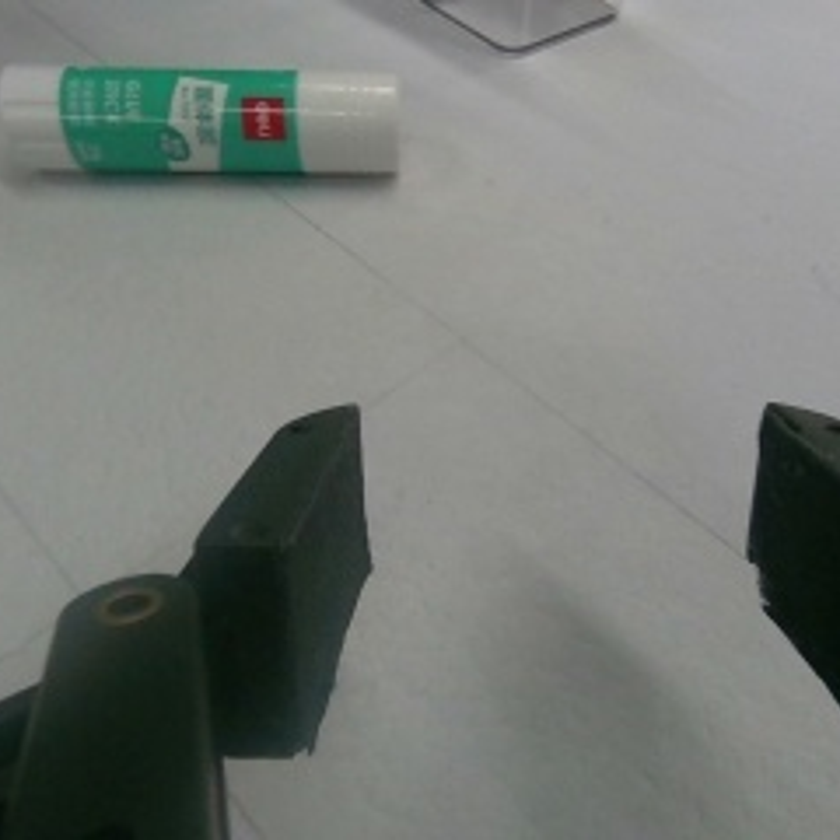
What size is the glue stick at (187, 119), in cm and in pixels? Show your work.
Real size: about 9.5 cm
Opposite edges: (1, 117), (396, 123)
Size in the image = sqrt((396 - 1)^2 + (123 - 117)^2) = 395 px
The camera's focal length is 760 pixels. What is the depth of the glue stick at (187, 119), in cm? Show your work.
Depth = focal length * real size / size in the image = 760 * 9.5 / 395 = 18.3 cm
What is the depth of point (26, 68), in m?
0.185
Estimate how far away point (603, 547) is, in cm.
14.7
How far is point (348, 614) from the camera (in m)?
0.090
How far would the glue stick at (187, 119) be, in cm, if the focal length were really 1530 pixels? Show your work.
Depth = focal length * real size / size in the image = 1530 * 9.5 / 395 = 36.8 cm
